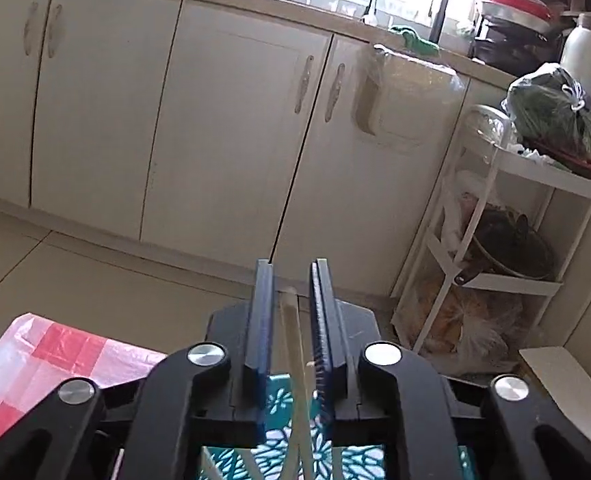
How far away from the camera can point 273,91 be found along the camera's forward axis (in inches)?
37.53

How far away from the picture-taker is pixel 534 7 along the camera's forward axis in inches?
40.35

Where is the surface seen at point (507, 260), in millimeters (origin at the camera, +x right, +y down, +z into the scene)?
(529, 68, 963)

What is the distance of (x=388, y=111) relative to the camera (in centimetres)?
86.8

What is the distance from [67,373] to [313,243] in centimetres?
88.0

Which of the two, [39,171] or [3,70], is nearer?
[3,70]

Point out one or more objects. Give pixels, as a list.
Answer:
- white wire rack (501, 256)

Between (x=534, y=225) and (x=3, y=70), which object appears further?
(x=534, y=225)

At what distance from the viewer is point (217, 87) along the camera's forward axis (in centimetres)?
94.4

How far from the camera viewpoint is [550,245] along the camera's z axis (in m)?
1.026

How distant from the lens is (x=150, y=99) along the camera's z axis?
3.119 feet

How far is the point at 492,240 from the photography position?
99.3 centimetres

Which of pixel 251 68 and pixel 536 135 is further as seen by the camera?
pixel 251 68

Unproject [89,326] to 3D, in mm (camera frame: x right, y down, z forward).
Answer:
(-481, 222, 904)

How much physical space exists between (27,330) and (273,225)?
32.74 inches

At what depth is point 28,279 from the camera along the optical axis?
3.091 feet

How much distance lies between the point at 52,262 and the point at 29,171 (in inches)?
10.63

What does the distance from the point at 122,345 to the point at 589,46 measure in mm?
1319
